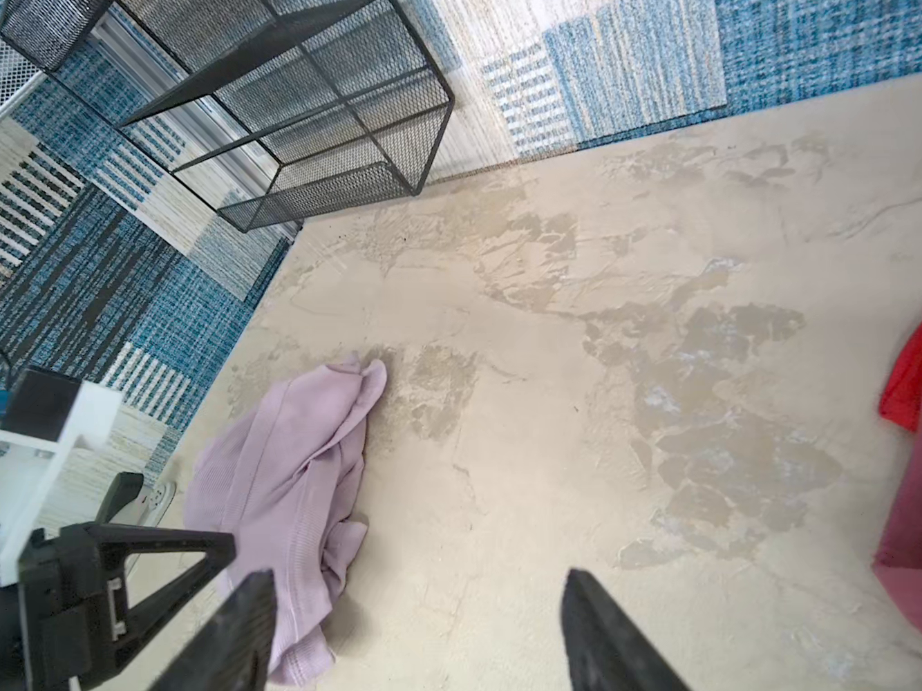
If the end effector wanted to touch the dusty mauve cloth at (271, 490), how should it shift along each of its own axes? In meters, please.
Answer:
Left: 0.114 meters, down: 0.184 meters, forward: 0.221 meters
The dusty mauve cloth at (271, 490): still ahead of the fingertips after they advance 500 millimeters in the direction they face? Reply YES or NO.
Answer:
NO
